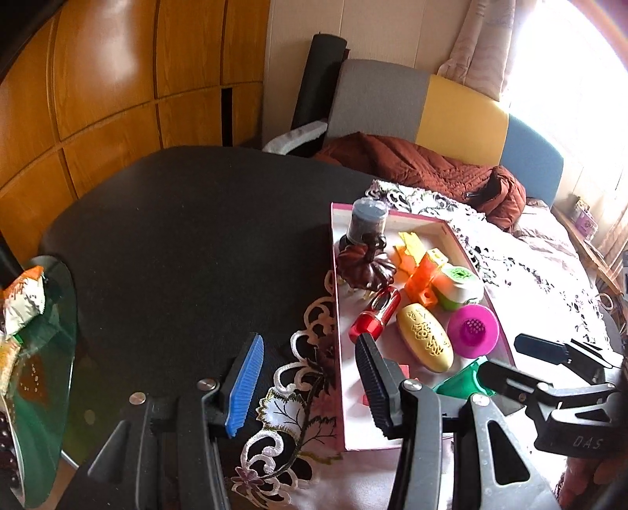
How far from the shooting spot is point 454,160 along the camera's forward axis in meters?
0.734

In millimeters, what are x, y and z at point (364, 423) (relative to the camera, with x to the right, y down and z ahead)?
(45, 121, 165)

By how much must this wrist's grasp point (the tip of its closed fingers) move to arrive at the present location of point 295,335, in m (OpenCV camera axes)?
(-0.012, 0.021, 0.084)

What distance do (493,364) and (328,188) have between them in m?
0.395

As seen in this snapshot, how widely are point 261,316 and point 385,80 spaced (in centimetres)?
104.6

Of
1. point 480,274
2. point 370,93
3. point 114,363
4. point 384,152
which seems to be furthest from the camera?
point 370,93

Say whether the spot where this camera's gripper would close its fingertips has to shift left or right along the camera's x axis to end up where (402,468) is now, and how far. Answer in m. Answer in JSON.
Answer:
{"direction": "right", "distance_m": 0.025}

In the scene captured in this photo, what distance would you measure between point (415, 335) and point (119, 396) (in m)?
0.285

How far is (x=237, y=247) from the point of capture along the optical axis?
301 mm

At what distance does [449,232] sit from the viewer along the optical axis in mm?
322

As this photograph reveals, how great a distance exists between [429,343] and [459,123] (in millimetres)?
974

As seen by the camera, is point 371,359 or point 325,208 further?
point 325,208

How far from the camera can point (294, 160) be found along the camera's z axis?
0.523 m

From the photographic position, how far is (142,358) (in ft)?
0.607

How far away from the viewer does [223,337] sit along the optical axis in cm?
21.4

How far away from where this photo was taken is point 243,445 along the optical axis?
0.149 metres

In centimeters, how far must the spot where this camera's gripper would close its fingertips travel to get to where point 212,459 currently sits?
8.9

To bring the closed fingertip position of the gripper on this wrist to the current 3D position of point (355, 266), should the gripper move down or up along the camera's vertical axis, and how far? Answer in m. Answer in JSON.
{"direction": "up", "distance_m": 0.042}

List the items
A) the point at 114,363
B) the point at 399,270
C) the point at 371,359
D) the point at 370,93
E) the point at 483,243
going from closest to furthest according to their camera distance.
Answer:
the point at 371,359 < the point at 114,363 < the point at 399,270 < the point at 483,243 < the point at 370,93

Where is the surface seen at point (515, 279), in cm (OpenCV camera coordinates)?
(36.4, 1.0, 30.9)

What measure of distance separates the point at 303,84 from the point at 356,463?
1.304 meters

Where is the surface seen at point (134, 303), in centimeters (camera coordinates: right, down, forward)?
(-20.2, 3.3, 22.6)

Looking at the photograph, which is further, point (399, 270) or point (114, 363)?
point (399, 270)

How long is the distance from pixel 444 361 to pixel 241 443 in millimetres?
184

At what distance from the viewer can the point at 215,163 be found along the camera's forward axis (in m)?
0.498

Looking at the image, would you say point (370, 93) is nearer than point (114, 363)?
No

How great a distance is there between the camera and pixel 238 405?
0.246 ft
